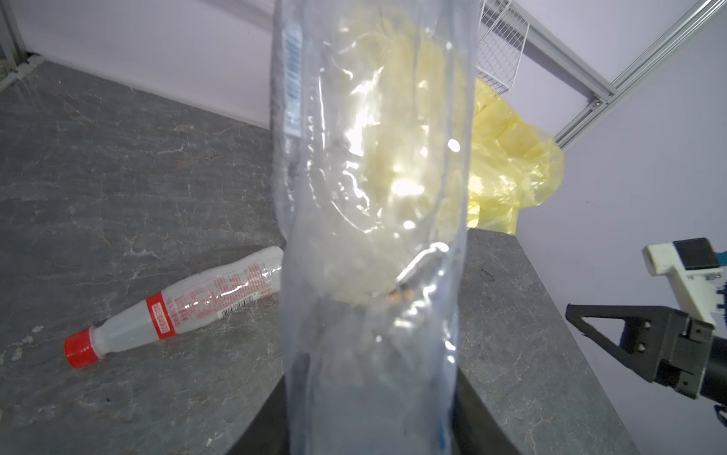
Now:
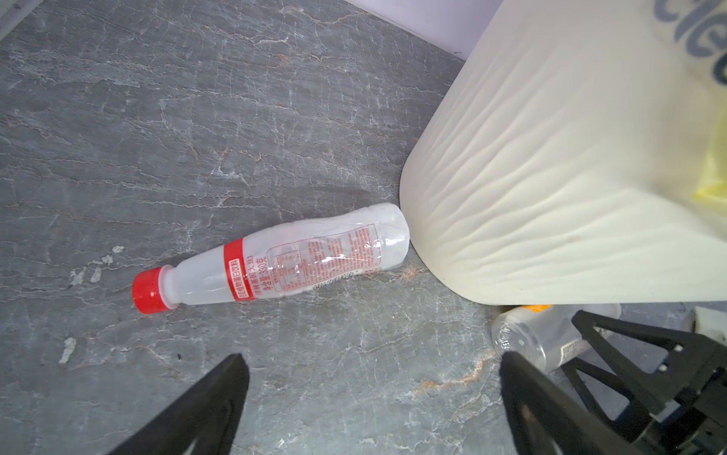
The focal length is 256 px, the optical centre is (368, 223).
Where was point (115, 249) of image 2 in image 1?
[34, 330]
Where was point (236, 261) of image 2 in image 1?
[158, 304]
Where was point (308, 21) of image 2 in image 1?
[199, 134]
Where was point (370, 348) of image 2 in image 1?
[276, 354]
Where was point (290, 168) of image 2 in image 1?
[195, 240]
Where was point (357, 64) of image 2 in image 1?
[242, 159]
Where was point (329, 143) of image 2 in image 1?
[226, 217]
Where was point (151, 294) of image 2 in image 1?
[82, 350]
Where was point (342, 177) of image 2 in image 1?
[240, 238]
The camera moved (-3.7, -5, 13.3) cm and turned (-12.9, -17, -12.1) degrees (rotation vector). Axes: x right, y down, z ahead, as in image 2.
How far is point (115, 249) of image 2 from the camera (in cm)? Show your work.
In image 1: (34, 330)
Lens distortion: small, but non-square pixels can throw off triangulation
Depth ≈ 20.3 cm
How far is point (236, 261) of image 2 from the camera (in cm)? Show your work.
In image 1: (158, 304)
Lens distortion: small
With the camera's turn undone = (158, 304) rotated by (12.9, 17, 12.1) degrees = (262, 206)
Disparity in y = 206 - 261 = -55 px
Pixels from centre = 206 - 223 = -17 px
Depth = (focal length * move down - pixels from centre * move ahead) / disparity = (256 * (-5) - (-17) * 13.3) / (-55) = (-1280 - (-226.1)) / (-55) = -1053.9 / (-55) = 19.2 cm
